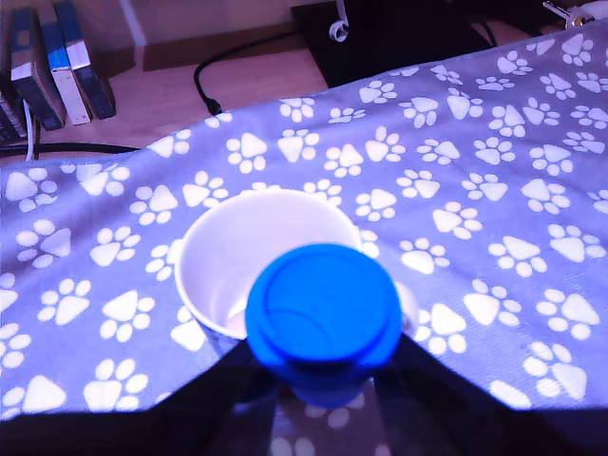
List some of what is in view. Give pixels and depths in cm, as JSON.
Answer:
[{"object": "blue capsule", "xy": [323, 318], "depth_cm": 9.1}, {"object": "coffee cup", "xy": [256, 256], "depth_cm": 23.2}]

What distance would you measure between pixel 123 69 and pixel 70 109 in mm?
100

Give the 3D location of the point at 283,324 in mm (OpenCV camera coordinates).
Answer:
(-5, 19, 89)

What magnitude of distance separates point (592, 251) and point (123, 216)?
0.315 m

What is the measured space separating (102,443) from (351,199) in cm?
27.1

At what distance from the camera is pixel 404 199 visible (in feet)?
1.027

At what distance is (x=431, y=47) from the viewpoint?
0.445 meters

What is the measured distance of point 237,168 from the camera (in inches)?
13.17

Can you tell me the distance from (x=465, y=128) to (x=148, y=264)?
0.272 meters

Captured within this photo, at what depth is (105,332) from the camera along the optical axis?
250 millimetres

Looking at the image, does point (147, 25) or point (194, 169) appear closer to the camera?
point (194, 169)

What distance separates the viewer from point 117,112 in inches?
15.76

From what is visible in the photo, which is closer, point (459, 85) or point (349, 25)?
point (459, 85)

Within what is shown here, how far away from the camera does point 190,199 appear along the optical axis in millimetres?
318

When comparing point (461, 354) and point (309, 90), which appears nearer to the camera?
point (461, 354)

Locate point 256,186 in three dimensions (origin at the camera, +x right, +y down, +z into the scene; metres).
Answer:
(-0.038, -0.035, 0.326)

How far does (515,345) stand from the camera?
9.38 inches

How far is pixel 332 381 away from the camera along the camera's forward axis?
0.088 meters
